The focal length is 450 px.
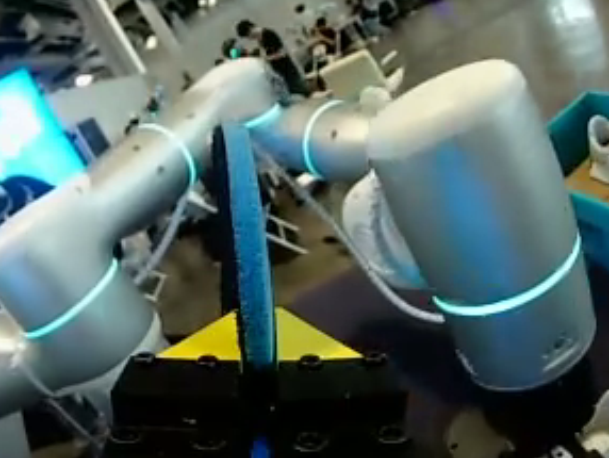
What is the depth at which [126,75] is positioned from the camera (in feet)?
19.601

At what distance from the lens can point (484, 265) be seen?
0.704 ft

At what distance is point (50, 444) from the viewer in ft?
7.654

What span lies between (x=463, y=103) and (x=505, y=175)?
0.039m

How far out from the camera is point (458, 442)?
0.987ft

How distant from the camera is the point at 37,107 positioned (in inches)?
66.28

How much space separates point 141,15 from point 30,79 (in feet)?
20.764

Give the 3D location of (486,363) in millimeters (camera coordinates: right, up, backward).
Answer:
(111, -85, -250)

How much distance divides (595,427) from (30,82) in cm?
217.8

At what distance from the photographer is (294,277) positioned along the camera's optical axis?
112.79 inches

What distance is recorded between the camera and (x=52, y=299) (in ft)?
1.136

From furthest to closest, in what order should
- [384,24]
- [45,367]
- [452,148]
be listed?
1. [384,24]
2. [45,367]
3. [452,148]

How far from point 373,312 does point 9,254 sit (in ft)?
2.388

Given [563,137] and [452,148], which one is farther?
[563,137]

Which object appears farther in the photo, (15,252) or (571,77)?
(571,77)

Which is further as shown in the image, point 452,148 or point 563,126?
point 563,126

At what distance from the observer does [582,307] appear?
22.9 centimetres

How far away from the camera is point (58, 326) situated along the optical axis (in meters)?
0.351

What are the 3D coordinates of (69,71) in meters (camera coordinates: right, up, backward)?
(-3.992, 2.566, -6.500)

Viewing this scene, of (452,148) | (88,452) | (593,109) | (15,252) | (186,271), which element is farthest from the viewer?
(186,271)

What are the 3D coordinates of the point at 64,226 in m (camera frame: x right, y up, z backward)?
(-0.213, -0.005, -0.362)

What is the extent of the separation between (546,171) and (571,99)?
319.2 cm

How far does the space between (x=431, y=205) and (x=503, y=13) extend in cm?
609.7
